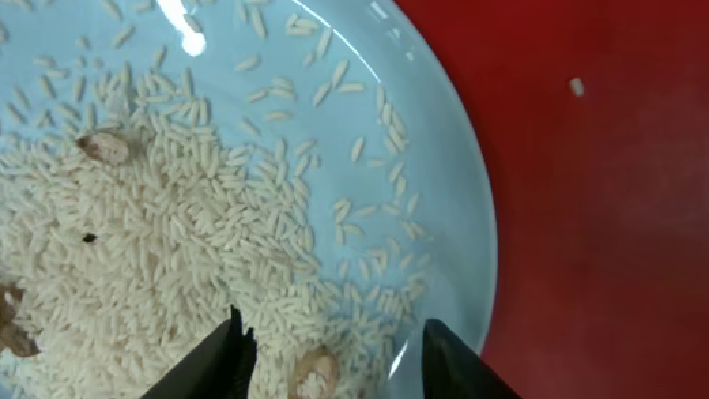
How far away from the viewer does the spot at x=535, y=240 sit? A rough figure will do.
I'd estimate 13 cm.

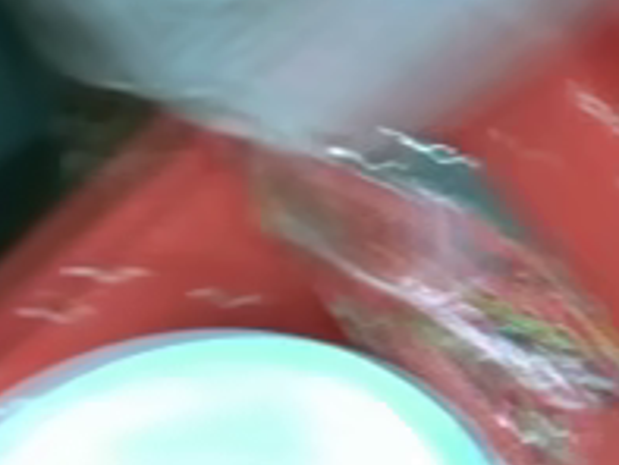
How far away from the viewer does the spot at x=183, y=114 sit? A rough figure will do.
I'd estimate 25 cm.

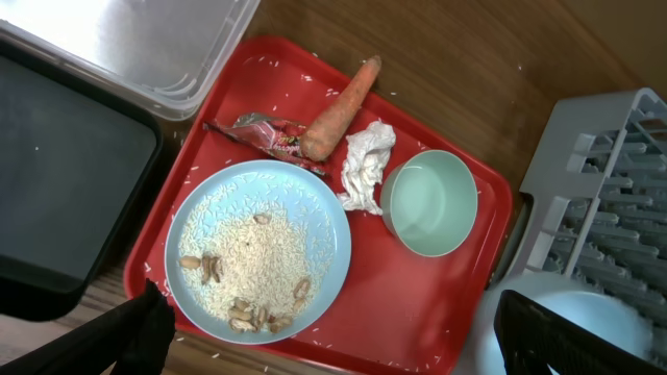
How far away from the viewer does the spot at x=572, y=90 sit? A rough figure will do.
I'd estimate 52 cm.

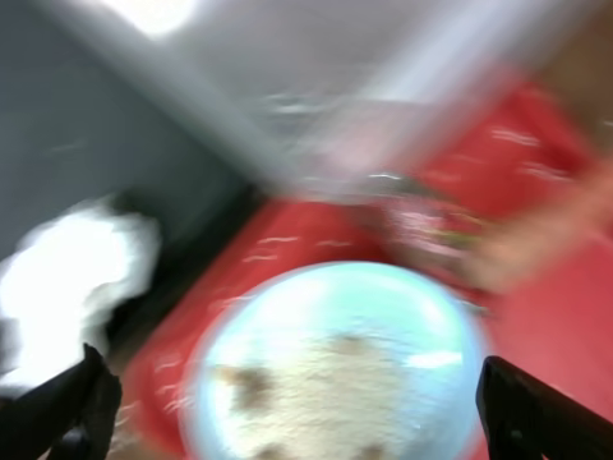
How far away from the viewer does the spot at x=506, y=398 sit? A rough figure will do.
I'd estimate 8 cm.

